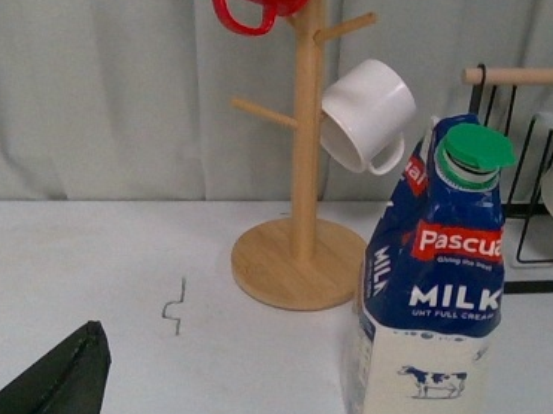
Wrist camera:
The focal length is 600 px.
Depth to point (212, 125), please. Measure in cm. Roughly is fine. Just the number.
56
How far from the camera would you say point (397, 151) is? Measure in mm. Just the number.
513
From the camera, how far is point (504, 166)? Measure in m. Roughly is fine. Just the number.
0.28
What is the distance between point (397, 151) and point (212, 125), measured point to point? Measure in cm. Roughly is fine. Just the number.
17
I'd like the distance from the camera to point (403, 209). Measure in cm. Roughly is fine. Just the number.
31
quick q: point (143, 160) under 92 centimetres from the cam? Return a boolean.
true
